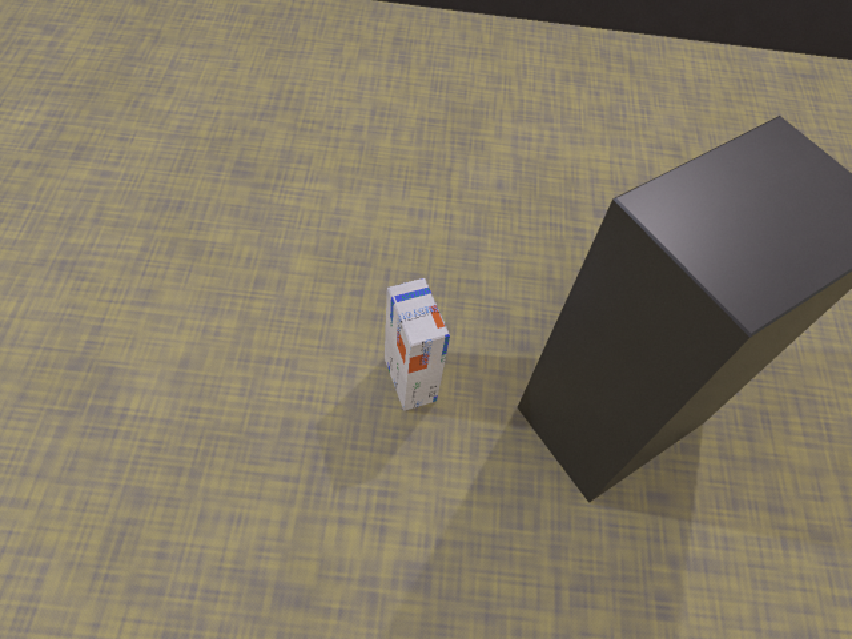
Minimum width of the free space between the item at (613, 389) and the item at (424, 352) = 4.8 centimeters
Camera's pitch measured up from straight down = 32°
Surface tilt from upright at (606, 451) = 0°
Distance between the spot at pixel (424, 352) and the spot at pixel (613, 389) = 9.4 centimeters
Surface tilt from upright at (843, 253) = 90°
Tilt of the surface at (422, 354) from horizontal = 90°
